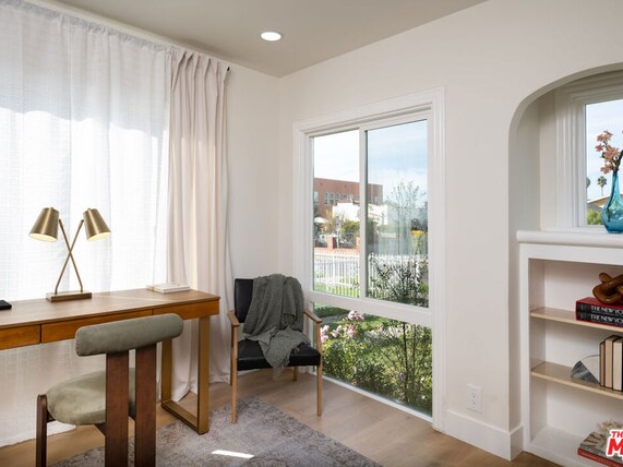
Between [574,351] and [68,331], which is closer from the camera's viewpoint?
[68,331]

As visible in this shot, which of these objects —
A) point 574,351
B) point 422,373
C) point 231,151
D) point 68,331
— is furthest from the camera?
point 231,151

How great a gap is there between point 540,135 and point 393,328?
1.66 m

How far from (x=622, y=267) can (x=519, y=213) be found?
606mm

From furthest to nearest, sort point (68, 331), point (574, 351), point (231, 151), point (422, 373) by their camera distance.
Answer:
point (231, 151) > point (422, 373) > point (574, 351) > point (68, 331)

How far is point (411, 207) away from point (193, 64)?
1.96 meters

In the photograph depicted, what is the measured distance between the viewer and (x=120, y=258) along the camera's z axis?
9.33ft

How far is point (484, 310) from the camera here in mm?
2469

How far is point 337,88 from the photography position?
3327 millimetres

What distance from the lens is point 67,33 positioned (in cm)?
259

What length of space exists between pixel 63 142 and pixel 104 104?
0.37 metres

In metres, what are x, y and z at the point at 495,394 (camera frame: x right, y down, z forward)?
(1.07, 0.93, 2.41)

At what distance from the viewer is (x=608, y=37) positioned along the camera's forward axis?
2.01 m

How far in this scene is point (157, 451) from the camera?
238 centimetres

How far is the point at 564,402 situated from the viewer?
100 inches

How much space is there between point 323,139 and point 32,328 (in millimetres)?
2541

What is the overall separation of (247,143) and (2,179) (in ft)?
5.91

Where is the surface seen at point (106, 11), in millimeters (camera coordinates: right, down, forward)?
(-1316, -1425, 2663)

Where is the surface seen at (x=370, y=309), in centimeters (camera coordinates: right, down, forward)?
(45, 58, 318)

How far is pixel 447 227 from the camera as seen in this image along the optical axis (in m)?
2.64

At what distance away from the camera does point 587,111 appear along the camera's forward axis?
249 centimetres

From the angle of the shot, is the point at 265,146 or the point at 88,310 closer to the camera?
the point at 88,310
